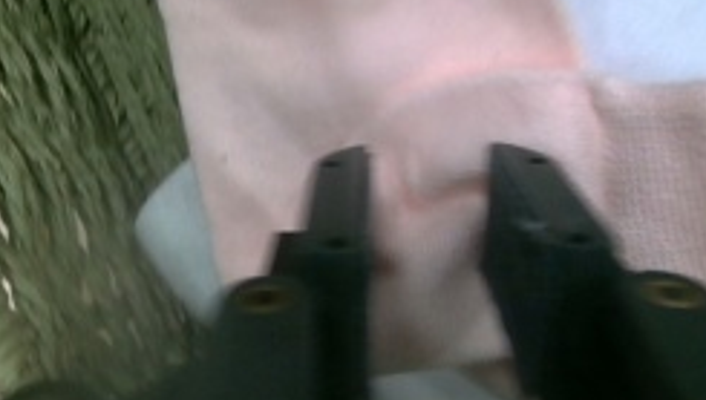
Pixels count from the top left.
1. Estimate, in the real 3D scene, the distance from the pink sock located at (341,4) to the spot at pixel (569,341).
roughly 77mm
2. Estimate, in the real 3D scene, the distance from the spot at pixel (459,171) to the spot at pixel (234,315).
roughly 41mm
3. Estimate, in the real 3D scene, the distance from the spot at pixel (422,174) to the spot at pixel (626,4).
roughly 51mm
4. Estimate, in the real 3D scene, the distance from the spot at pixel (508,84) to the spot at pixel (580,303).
roughly 34mm
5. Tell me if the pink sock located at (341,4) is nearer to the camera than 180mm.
yes
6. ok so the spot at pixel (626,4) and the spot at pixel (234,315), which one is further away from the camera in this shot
the spot at pixel (626,4)
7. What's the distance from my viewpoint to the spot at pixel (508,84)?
roughly 90mm
